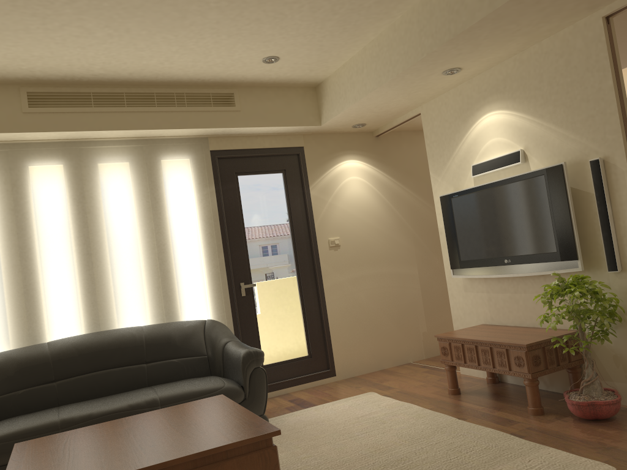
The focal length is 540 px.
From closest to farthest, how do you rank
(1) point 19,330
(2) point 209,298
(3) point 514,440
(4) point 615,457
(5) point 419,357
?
(4) point 615,457
(3) point 514,440
(1) point 19,330
(2) point 209,298
(5) point 419,357

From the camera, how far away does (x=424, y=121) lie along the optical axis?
5.25 meters

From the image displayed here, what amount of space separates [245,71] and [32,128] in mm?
1818

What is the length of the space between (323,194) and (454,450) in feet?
10.2

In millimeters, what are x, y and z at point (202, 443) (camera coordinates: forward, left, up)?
(2521, 513, -971)

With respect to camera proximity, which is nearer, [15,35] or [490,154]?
[15,35]

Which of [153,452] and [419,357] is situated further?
[419,357]

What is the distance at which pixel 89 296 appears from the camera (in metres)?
4.69

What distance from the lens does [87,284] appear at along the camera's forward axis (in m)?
4.69

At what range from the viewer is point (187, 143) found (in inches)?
204

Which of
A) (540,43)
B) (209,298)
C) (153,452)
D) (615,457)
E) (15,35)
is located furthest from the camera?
(209,298)

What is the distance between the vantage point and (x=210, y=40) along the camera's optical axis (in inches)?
160

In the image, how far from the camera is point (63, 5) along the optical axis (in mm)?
3300

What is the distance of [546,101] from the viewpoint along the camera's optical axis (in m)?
3.96

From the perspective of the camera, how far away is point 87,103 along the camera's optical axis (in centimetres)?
458

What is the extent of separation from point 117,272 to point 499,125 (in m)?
3.49

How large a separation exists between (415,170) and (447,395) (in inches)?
108

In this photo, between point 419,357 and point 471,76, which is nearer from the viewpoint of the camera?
point 471,76

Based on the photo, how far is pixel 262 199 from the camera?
5526 millimetres

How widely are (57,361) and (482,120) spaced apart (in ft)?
12.8

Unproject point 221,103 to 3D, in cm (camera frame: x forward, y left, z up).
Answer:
(530, 89, 129)

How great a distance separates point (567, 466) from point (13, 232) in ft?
14.2

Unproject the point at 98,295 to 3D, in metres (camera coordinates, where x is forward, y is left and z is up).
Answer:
(4.72, 1.87, -0.52)
